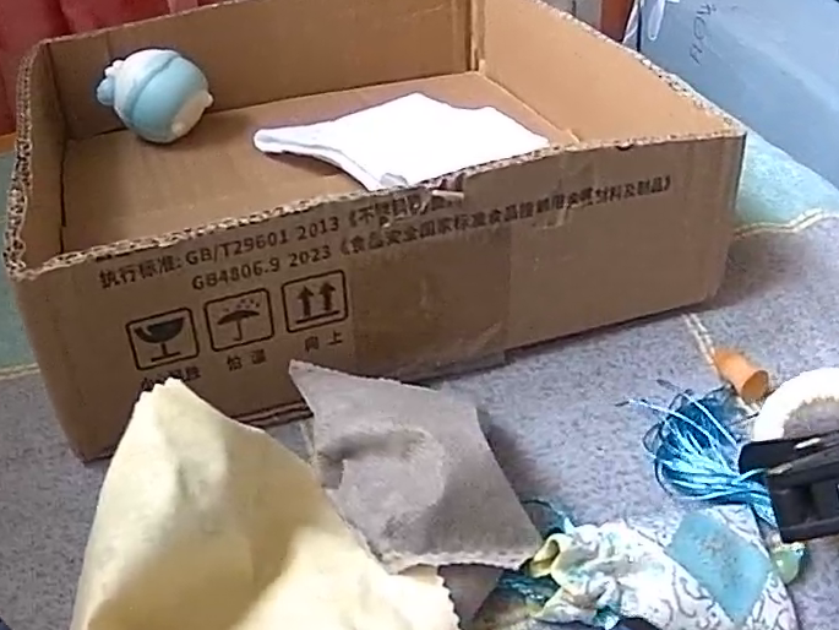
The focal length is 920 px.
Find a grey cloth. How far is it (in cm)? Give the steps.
Position in the image: (418, 474)
Endpoints: (332, 500), (482, 425)
Span in pixels = sqrt((482 - 332)^2 + (500 - 425)^2) = 168 px
Actual span: about 4.5 cm
Depth = focal length * actual span / span in pixels = 920 * 4.5 / 168 = 24.6 cm
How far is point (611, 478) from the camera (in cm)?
28.1
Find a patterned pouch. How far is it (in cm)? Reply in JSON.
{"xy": [675, 585], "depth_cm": 22.3}
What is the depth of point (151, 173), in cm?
42.4
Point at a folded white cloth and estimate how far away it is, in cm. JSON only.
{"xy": [406, 137], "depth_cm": 41.1}
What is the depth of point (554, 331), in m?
0.320
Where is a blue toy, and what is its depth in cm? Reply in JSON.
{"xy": [154, 94], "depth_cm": 42.3}
